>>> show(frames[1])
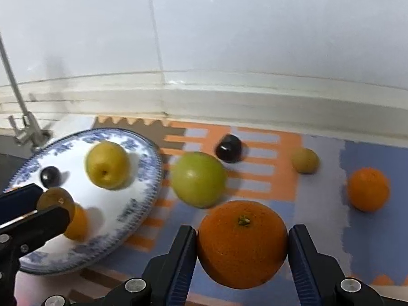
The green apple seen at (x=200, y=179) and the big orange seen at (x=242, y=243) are 12.9 centimetres apart.
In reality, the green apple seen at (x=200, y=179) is 5.1 centimetres wide.
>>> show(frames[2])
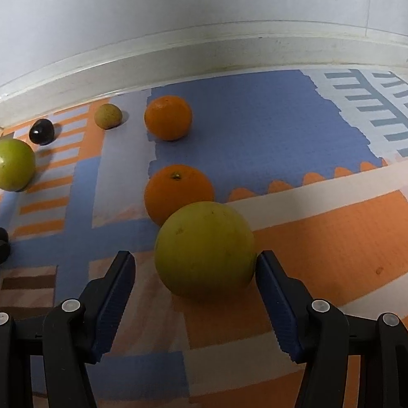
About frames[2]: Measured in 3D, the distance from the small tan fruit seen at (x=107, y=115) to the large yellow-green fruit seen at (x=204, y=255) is 18.6 centimetres.
